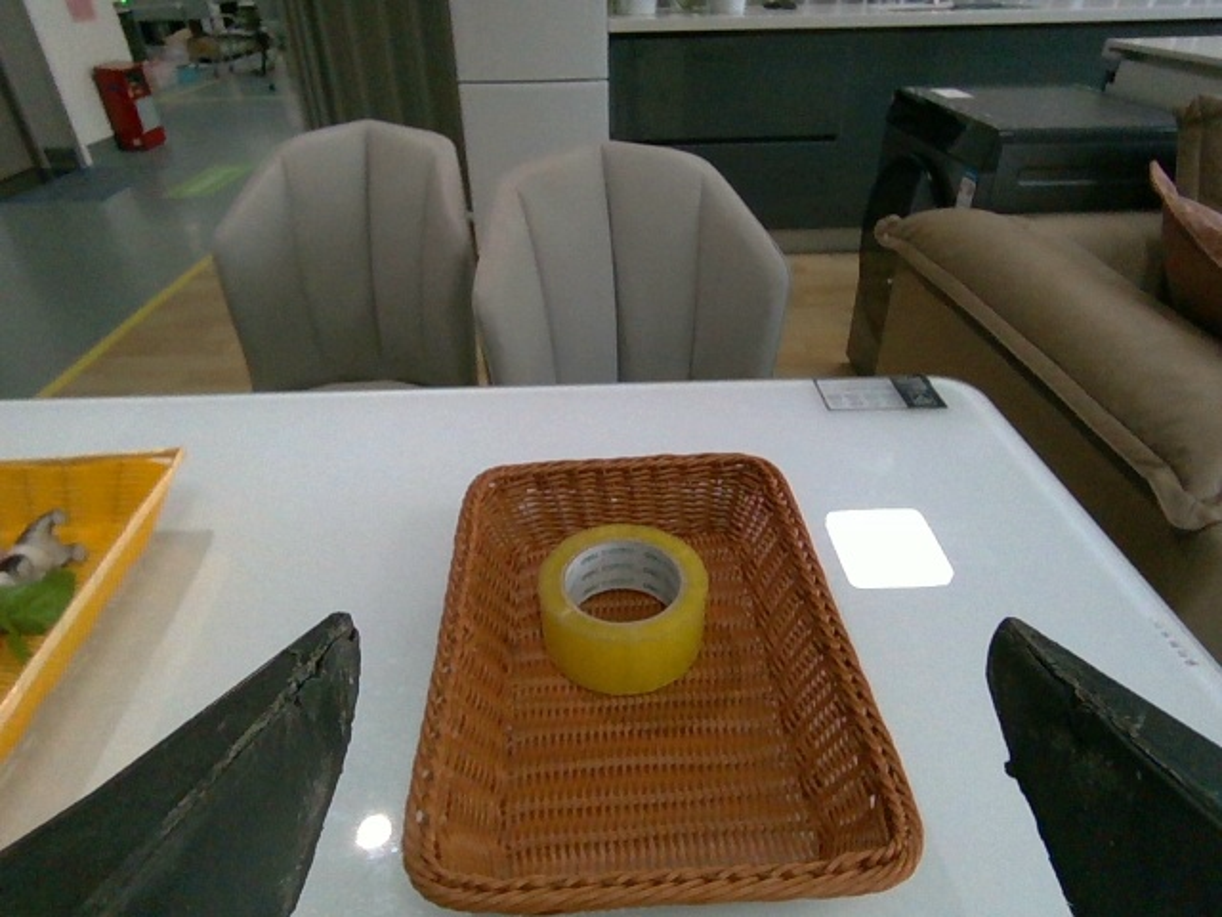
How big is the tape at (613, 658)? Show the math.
Actual size ≈ 11.7 cm
Edges: (623, 526), (623, 694)
Size in pixels = 694 - 526 = 168 px
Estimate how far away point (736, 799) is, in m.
0.43
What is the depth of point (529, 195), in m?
1.07
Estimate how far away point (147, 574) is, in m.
0.62
